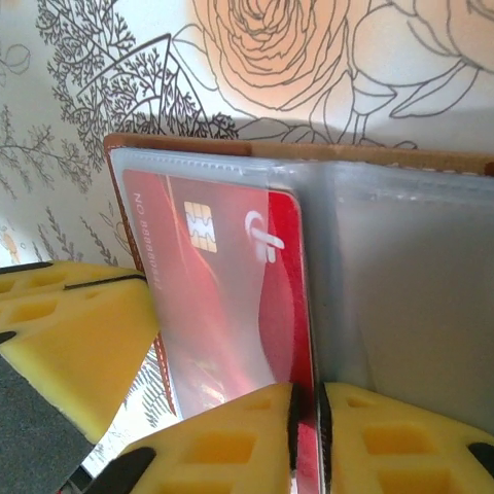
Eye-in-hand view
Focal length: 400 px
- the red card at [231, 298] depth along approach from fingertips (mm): 27
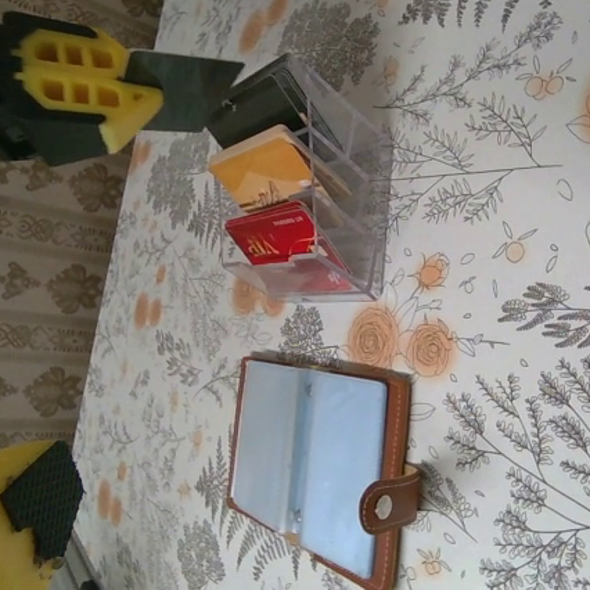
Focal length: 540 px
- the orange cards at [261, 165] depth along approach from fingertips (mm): 235
